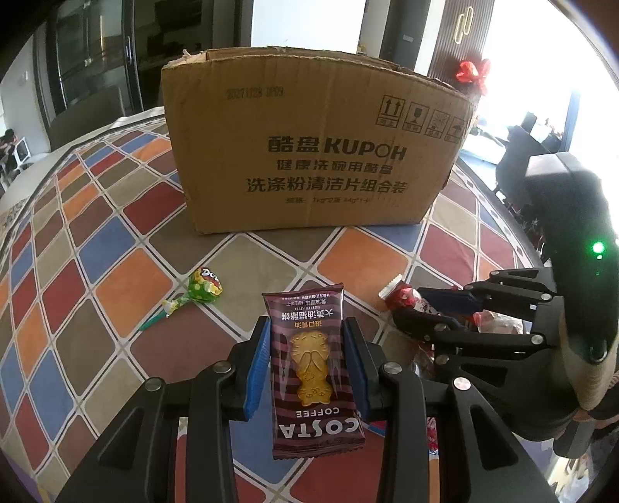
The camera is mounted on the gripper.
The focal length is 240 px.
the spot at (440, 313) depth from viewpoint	15.7 centimetres
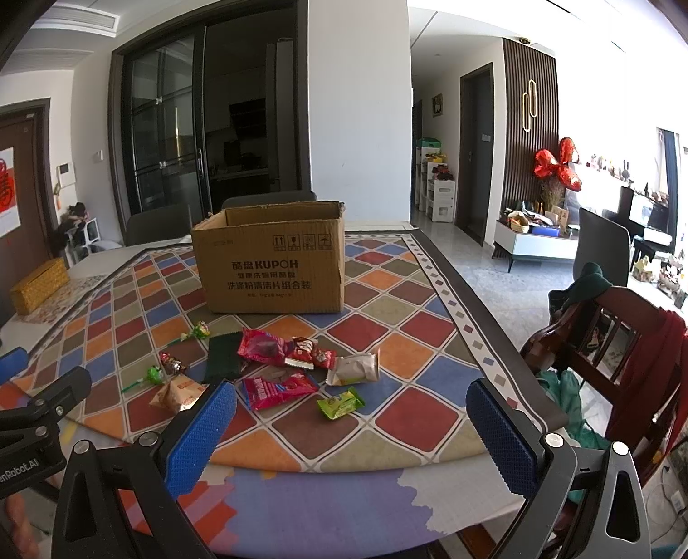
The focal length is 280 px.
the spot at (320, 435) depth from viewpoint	23.6 centimetres
